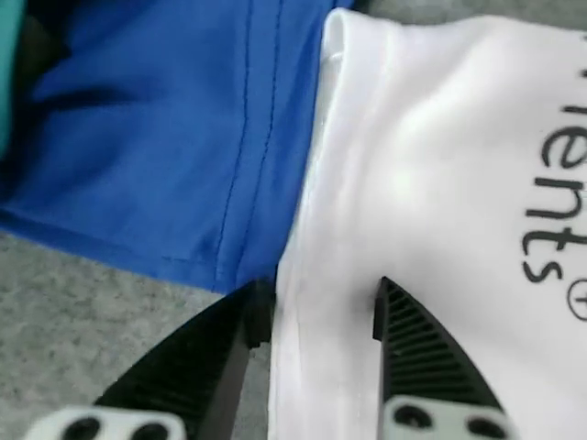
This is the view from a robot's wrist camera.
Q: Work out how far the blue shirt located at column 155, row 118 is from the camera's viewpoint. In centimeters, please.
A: It's roughly 10.9 centimeters from the lens.
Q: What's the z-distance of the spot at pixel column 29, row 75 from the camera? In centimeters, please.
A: About 10.1 centimeters from the camera.
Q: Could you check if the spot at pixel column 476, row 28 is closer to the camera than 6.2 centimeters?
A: no
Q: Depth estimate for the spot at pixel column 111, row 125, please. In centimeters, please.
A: Roughly 10.9 centimeters from the viewpoint.
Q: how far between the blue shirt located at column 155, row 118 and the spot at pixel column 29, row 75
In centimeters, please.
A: Approximately 3.0 centimeters.
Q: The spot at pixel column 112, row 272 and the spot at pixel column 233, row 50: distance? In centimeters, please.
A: Best guess: 7.1 centimeters.
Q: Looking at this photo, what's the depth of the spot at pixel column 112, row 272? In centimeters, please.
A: Close to 12.3 centimeters.
